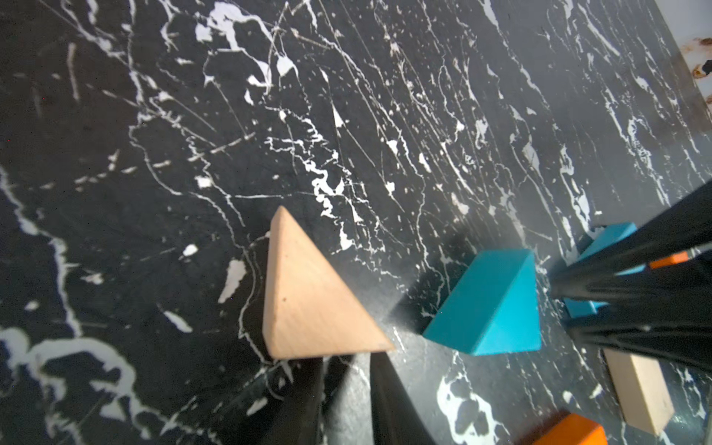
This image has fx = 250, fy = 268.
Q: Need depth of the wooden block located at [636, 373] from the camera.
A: Roughly 15.6 cm.
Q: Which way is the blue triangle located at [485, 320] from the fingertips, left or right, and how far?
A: Right by 5.5 cm.
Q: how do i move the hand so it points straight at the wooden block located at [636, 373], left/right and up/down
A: Right by 18.0 cm; down by 6.4 cm.
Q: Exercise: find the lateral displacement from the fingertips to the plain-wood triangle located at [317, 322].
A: Left by 0.9 cm.
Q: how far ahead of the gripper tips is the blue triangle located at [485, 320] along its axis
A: Roughly 0.9 cm.
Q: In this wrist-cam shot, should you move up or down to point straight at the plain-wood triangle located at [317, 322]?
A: Up.
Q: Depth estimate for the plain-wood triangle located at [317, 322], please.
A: Roughly 7.3 cm.
